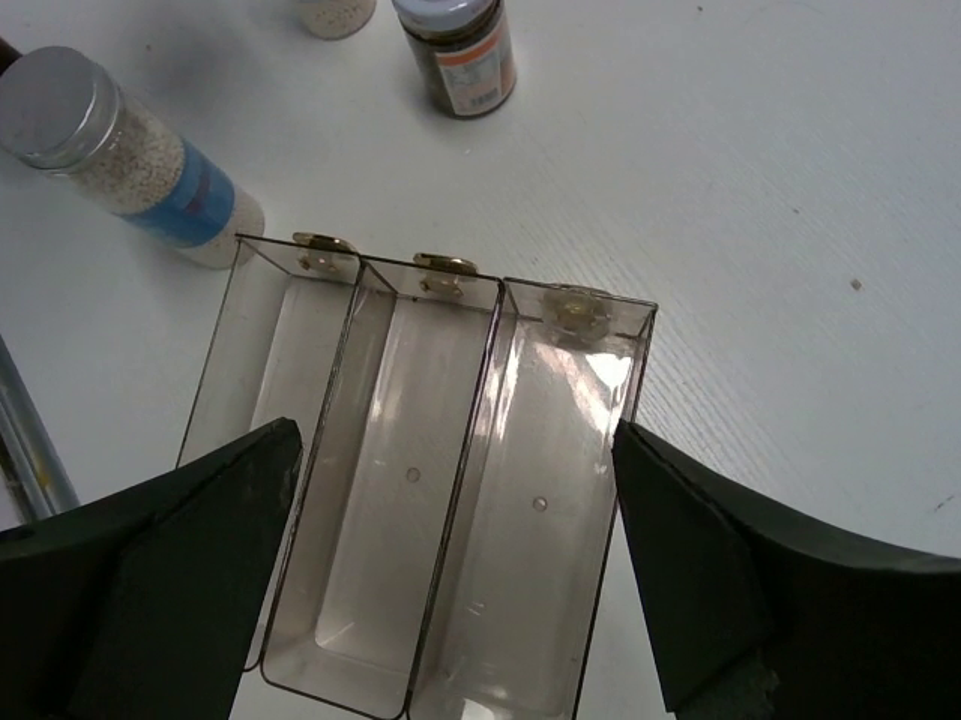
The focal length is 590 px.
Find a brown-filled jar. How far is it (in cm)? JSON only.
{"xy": [458, 38], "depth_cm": 32.3}
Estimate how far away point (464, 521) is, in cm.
34.7
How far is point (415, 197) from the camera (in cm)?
39.3
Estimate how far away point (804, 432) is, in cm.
32.9
